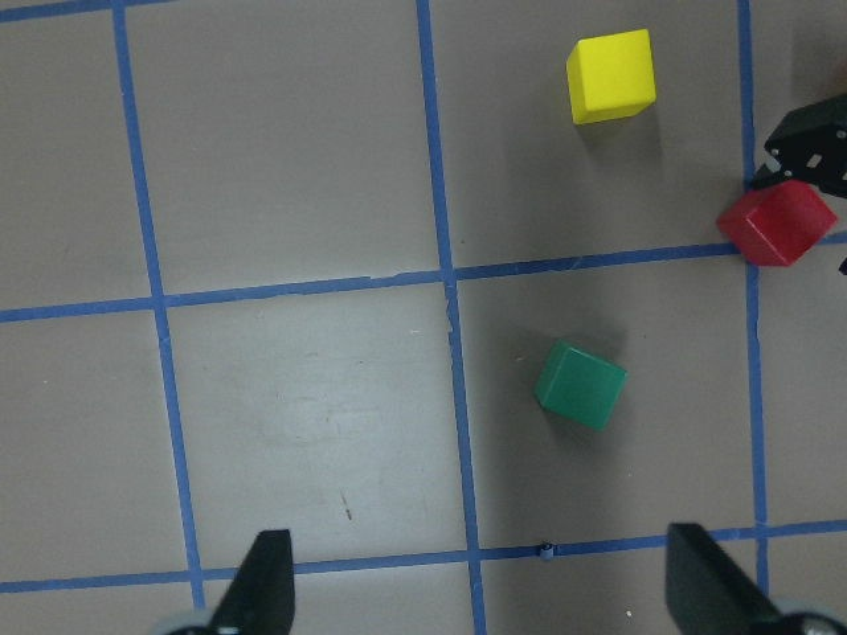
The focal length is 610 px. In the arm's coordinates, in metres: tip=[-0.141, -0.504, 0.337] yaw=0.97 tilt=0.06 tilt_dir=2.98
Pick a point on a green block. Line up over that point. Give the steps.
Green block: at (580, 384)
Where the gripper would land: (456, 364)
Error right in the image: about 0.090 m
Error up in the image: about -0.010 m
Image right, in the arm's axes = (cos(yaw), sin(yaw)) = (cos(0.97), sin(0.97)) = (0.565, 0.825)
Image up, in the arm's axes = (-sin(yaw), cos(yaw)) = (-0.825, 0.565)
Move = error right * image right + error up * image up = 0.090 * (0.565, 0.825) + (-0.010) * (-0.825, 0.565) = (0.059, 0.069) m
New position = tip + move = (-0.141, -0.504) + (0.059, 0.069) = (-0.082, -0.435) m
Distance to move = sqrt(0.059^2 + 0.069^2) = 0.091 m
Lined up before the move (within 0.02 m)? 0.091 >= 0.02, so no
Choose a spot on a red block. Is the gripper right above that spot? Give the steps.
Red block: at (774, 224)
Where the gripper would land: (456, 364)
Error right in the image: about 0.227 m
Error up in the image: about 0.104 m
Image right, in the arm's axes = (cos(yaw), sin(yaw)) = (cos(0.97), sin(0.97)) = (0.565, 0.825)
Image up, in the arm's axes = (-sin(yaw), cos(yaw)) = (-0.825, 0.565)
Move = error right * image right + error up * image up = 0.227 * (0.565, 0.825) + 0.104 * (-0.825, 0.565) = (0.042, 0.246) m
New position = tip + move = (-0.141, -0.504) + (0.042, 0.246) = (-0.099, -0.258) m
Distance to move = sqrt(0.042^2 + 0.246^2) = 0.250 m
Lined up (within 0.02 m)? 0.250 >= 0.02, so no
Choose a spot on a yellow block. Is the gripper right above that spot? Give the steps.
Yellow block: at (610, 66)
Where the gripper would land: (456, 364)
Error right in the image: about 0.110 m
Error up in the image: about 0.215 m
Image right, in the arm's axes = (cos(yaw), sin(yaw)) = (cos(0.97), sin(0.97)) = (0.565, 0.825)
Image up, in the arm's axes = (-sin(yaw), cos(yaw)) = (-0.825, 0.565)
Move = error right * image right + error up * image up = 0.110 * (0.565, 0.825) + 0.215 * (-0.825, 0.565) = (-0.115, 0.212) m
New position = tip + move = (-0.141, -0.504) + (-0.115, 0.212) = (-0.256, -0.292) m
Distance to move = sqrt((-0.115)^2 + 0.212^2) = 0.241 m
Lined up (within 0.02 m)? 0.241 >= 0.02, so no
